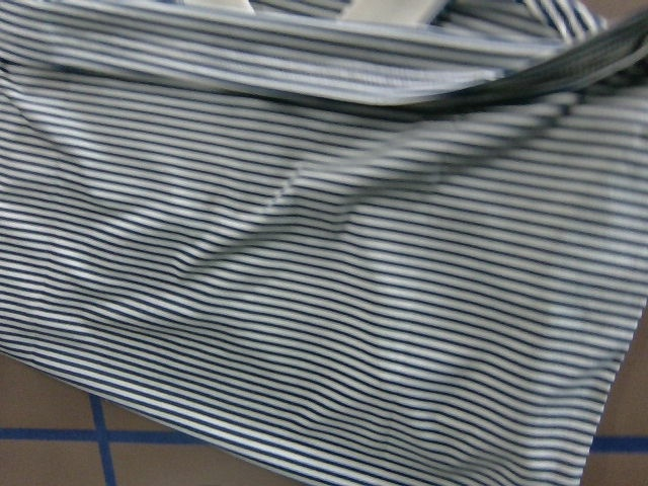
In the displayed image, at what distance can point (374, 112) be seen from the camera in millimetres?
266

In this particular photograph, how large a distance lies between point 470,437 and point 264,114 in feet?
0.756

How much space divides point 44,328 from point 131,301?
8.7 centimetres

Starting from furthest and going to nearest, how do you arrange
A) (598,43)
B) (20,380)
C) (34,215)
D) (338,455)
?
(20,380) → (34,215) → (338,455) → (598,43)

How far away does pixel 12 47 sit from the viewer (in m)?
0.324

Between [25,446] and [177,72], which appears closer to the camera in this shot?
[177,72]

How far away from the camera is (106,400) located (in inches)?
14.13

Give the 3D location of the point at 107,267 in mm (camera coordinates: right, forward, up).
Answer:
(-158, 340, -19)

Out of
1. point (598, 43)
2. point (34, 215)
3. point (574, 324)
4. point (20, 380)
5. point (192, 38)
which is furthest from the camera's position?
point (20, 380)

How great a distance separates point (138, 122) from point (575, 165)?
10.59 inches

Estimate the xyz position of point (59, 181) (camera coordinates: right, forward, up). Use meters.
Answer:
(-0.193, 0.339, 0.043)

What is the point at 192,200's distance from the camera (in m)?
0.308

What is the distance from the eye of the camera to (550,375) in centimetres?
25.9

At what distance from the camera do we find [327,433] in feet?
1.043

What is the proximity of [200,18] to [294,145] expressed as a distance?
0.095 metres

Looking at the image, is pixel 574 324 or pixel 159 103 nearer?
pixel 574 324

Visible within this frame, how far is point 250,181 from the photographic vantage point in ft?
0.969

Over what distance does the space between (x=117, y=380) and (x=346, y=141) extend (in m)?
0.249

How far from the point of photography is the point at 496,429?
271mm

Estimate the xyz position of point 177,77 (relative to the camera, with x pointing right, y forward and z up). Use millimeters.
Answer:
(-94, 297, 104)

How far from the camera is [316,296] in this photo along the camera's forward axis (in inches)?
11.75

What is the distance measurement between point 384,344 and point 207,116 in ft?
0.596

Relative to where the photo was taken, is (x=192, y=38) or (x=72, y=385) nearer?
(x=192, y=38)
